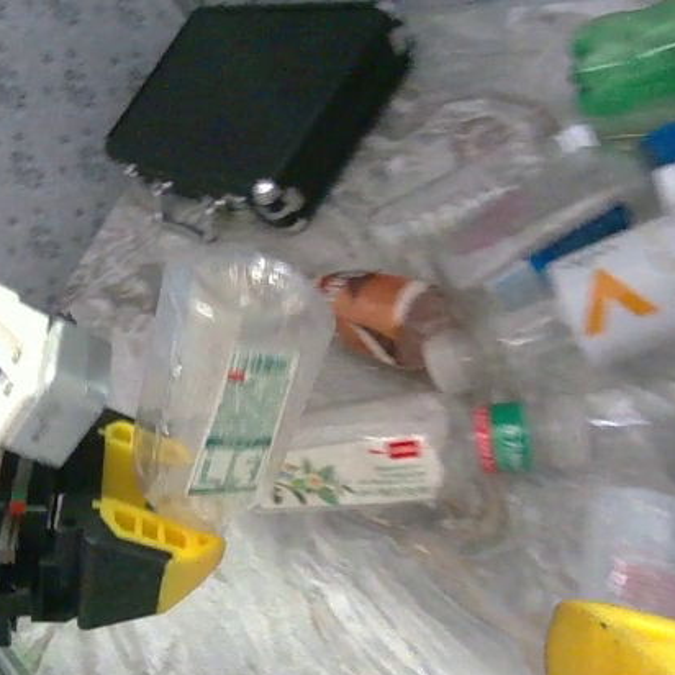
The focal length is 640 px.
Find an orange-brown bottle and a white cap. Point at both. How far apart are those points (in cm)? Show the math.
Orange-brown bottle: at (387, 315), depth ≈ 41.2 cm
White cap: at (453, 359), depth ≈ 39.6 cm
Offset across the image ≈ 4.7 cm
Depth offset = 41.2 − 39.6 = 1.6 cm
Straight-line distance = √(offset across the image² + depth offset²) = √(4.7² + 1.6²) = 5.0 cm
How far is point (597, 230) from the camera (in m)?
0.375
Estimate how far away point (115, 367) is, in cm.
65.4
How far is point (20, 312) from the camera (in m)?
0.245
